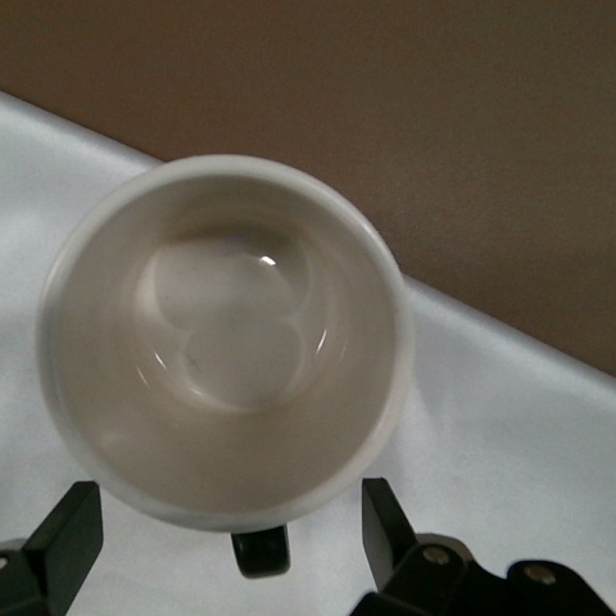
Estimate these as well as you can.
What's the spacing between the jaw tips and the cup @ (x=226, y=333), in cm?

6.6

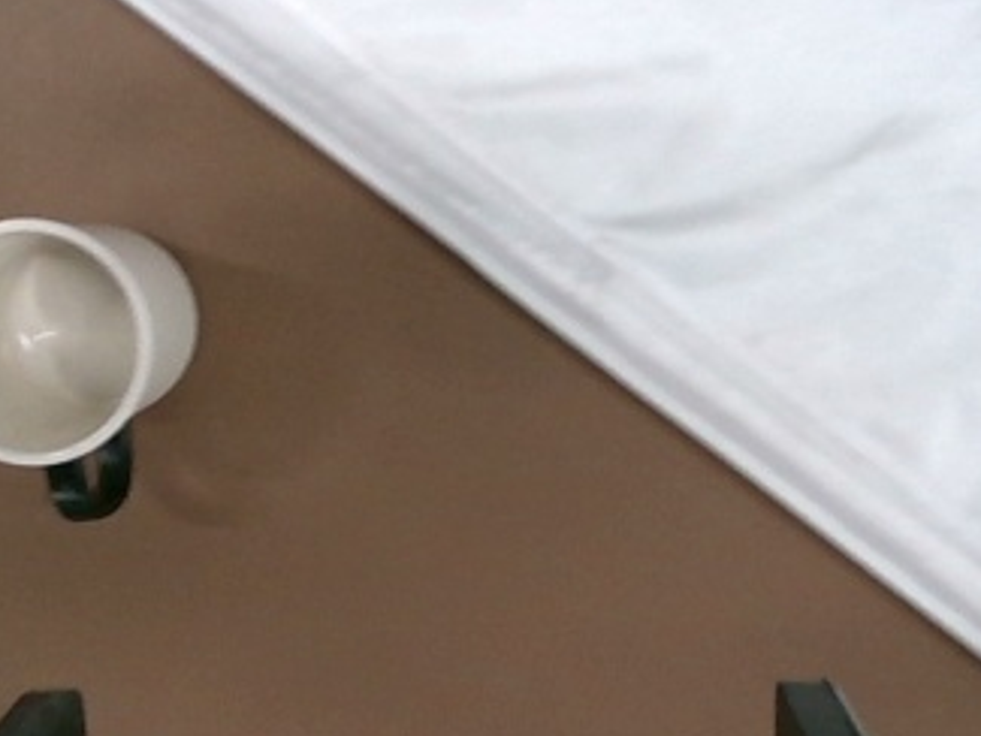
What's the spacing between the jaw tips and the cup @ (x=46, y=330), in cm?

41.4

